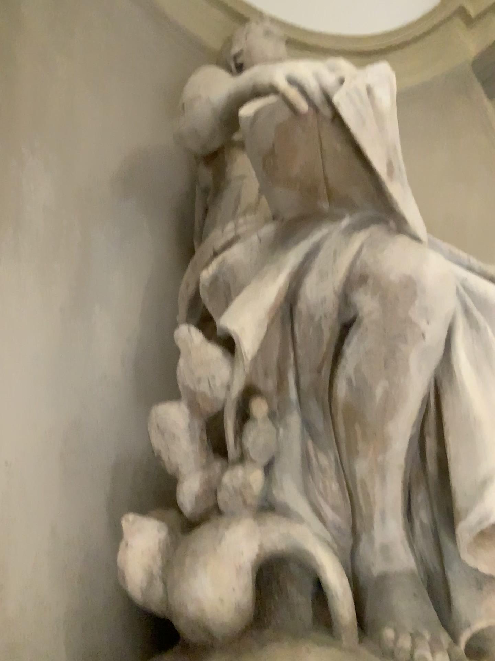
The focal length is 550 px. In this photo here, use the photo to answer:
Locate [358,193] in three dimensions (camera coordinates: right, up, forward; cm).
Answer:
(30, 37, 153)

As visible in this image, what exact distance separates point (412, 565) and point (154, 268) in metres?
1.59

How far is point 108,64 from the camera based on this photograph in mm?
2678

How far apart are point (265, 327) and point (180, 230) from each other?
1.42 meters

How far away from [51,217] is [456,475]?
1.57 meters

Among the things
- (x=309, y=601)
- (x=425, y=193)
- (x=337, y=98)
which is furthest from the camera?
(x=425, y=193)

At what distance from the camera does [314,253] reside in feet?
4.94

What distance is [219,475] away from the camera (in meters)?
1.48

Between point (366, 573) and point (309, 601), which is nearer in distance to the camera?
point (309, 601)

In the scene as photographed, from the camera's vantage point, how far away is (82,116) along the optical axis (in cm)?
236

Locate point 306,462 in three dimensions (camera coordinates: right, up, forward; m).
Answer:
(0.17, -0.38, 1.59)

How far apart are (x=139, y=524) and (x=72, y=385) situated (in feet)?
1.83

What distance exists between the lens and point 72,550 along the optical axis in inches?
65.2

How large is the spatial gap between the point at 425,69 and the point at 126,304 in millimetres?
3151

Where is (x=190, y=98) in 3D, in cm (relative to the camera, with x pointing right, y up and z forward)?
(-21, 85, 204)

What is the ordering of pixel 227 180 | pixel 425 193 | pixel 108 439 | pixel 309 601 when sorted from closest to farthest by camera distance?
pixel 309 601, pixel 108 439, pixel 227 180, pixel 425 193

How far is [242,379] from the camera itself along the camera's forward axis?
144 cm

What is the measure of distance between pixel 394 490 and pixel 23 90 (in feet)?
6.06

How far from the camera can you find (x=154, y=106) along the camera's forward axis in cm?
302

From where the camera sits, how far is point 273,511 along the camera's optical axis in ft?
4.78

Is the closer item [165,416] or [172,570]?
[172,570]

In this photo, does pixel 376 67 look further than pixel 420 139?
No

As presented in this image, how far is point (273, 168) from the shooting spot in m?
1.63
